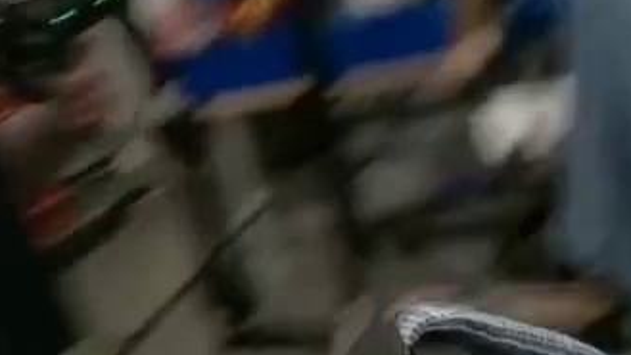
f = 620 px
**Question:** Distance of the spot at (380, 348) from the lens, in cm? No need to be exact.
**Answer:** 9cm from the camera.

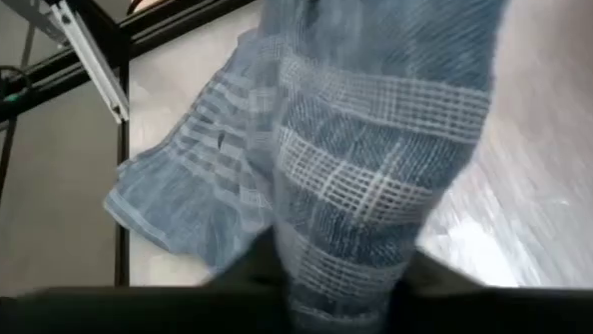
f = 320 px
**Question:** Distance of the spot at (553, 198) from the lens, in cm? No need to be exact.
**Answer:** 25cm from the camera.

